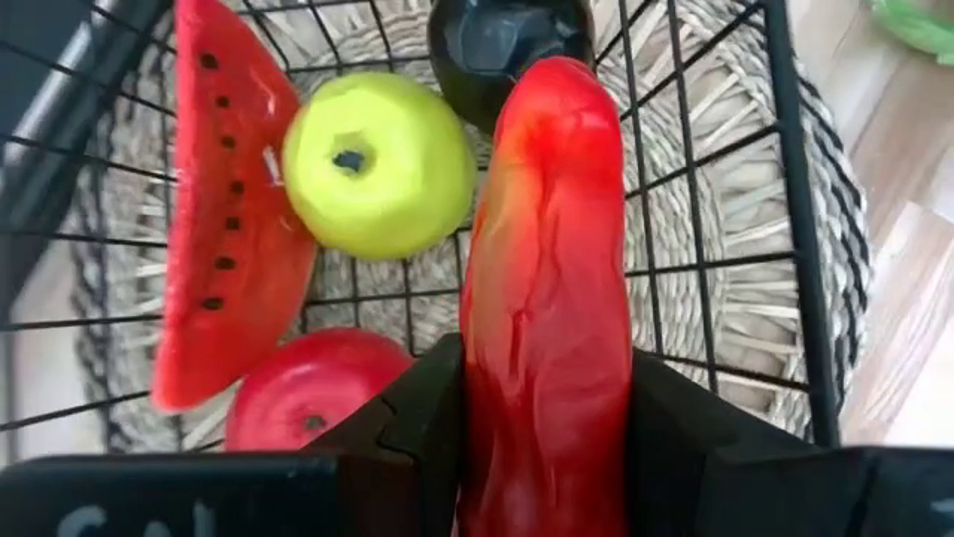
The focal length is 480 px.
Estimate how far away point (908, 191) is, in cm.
23.3
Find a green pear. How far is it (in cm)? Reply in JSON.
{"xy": [379, 166], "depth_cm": 16.5}
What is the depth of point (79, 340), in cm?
23.5
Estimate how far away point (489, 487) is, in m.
0.080
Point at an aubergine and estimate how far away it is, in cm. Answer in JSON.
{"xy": [492, 36], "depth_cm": 16.5}
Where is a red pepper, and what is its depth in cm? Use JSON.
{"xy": [544, 313], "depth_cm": 8.0}
